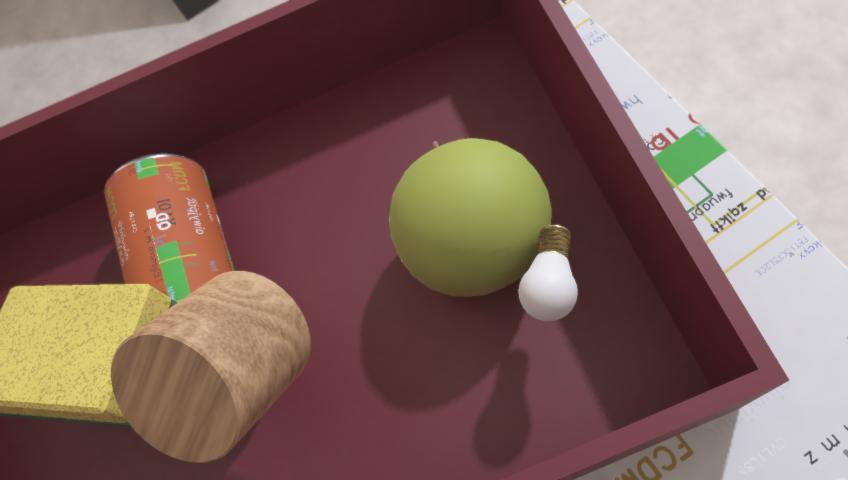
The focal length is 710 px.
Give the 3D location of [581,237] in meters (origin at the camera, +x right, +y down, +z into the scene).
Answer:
(0.081, -0.001, 0.368)

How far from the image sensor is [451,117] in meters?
0.406

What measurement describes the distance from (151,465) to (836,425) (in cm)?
32.8

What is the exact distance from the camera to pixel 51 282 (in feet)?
1.348

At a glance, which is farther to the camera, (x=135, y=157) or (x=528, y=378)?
(x=135, y=157)

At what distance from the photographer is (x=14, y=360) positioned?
1.055ft

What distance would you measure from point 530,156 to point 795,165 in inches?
43.02

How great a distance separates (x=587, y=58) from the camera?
0.322 m

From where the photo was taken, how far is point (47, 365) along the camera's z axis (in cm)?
31.2

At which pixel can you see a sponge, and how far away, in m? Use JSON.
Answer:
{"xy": [69, 348], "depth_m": 0.312}

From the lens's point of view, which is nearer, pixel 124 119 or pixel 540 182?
pixel 540 182

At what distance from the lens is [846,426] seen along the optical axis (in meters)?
0.319

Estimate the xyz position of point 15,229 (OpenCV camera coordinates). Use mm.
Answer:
(-246, -6, 428)

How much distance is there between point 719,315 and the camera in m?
0.279

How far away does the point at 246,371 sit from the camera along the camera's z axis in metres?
0.260

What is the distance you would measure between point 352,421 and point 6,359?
16.1 centimetres

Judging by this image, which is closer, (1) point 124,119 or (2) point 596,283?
(2) point 596,283

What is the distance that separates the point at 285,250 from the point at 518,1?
0.600 feet
